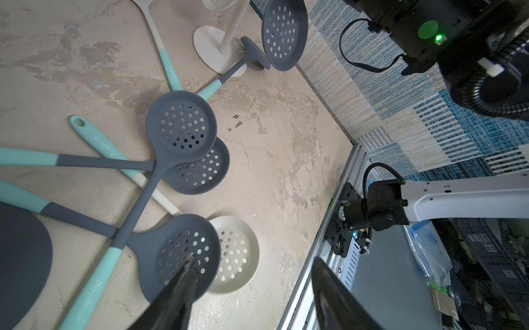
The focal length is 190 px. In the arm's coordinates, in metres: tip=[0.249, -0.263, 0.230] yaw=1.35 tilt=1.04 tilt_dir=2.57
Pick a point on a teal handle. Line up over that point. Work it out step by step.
Teal handle: pixel (81, 311)
Where the gripper would land: (181, 262)
Error right in the image ≈ -0.090 m
Error up in the image ≈ -0.043 m
Image right, in the arm's axes = (cos(yaw), sin(yaw)) = (cos(1.35), sin(1.35)) = (0.219, 0.976)
Image up, in the arm's axes = (-sin(yaw), cos(yaw)) = (-0.976, 0.219)
Move = error right × image right + error up × image up = -0.090 × (0.219, 0.976) + (-0.043) × (-0.976, 0.219) = (0.022, -0.097) m
New position = tip + move = (0.249, -0.263) + (0.022, -0.097) = (0.271, -0.360) m
Length of the move = √(0.022² + (-0.097)²) = 0.099 m
Already lined up (within 0.02 m)? 0.099 ≥ 0.02, so no
